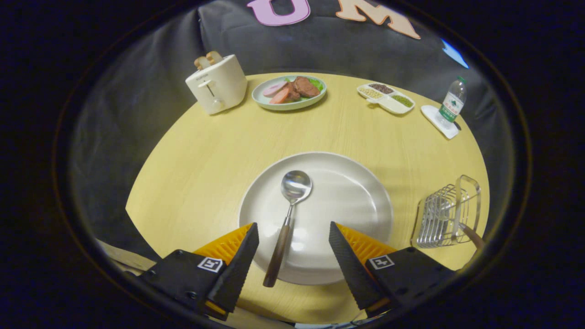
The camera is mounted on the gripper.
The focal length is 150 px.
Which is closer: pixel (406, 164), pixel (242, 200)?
pixel (242, 200)
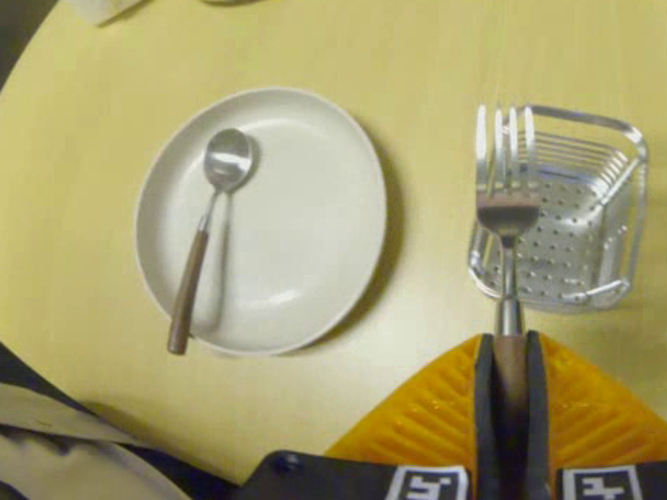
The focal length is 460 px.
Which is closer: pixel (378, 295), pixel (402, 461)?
pixel (402, 461)
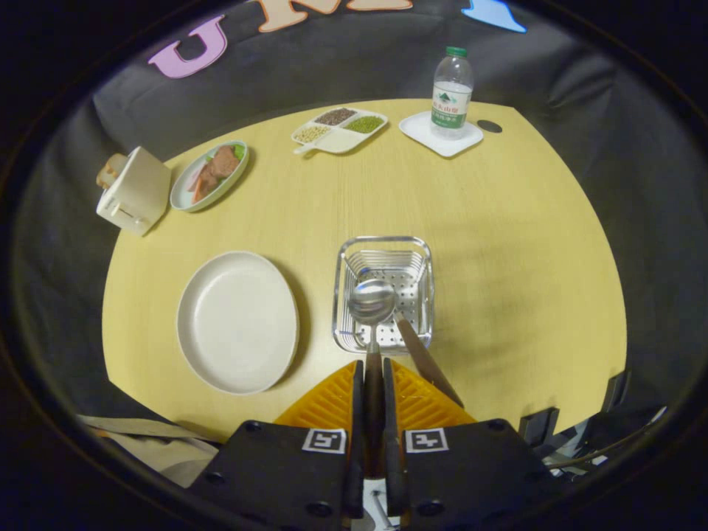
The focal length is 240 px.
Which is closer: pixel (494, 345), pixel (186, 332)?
pixel (494, 345)
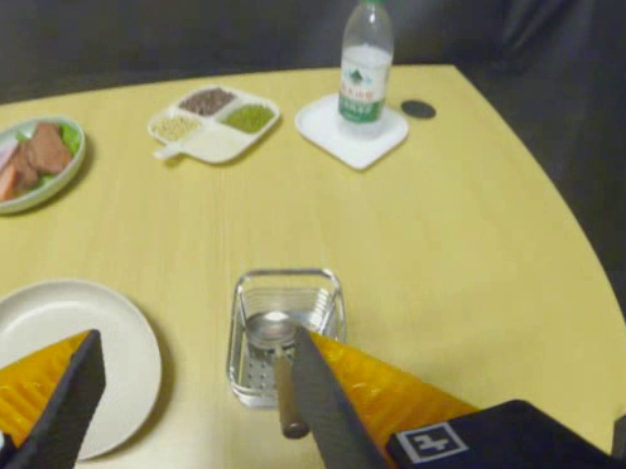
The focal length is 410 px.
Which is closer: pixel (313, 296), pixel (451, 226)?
pixel (313, 296)
